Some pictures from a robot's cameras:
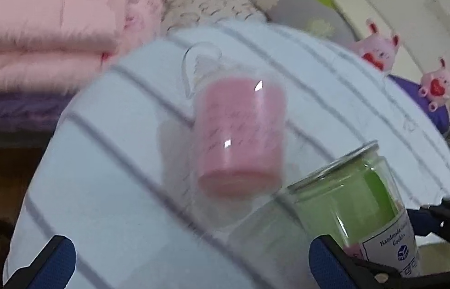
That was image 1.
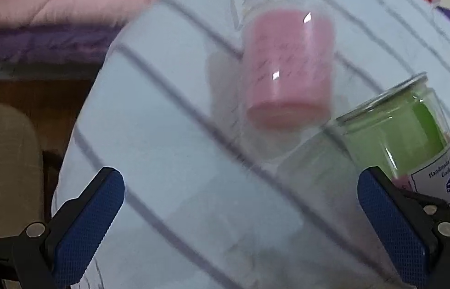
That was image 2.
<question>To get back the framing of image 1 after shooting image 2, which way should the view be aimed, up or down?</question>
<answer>up</answer>
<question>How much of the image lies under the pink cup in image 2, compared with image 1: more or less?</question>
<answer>more</answer>
